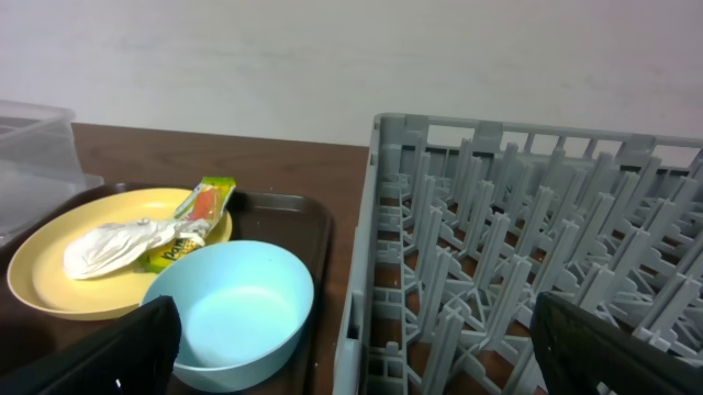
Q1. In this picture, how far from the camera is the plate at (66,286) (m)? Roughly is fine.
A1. 0.30

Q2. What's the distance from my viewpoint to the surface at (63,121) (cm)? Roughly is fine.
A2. 38

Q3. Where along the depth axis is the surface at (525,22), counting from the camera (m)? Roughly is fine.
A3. 0.50

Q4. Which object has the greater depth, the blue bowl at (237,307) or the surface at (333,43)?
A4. surface at (333,43)

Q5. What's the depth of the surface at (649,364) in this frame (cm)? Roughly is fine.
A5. 6

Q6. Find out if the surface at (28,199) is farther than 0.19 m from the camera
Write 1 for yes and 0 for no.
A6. 1

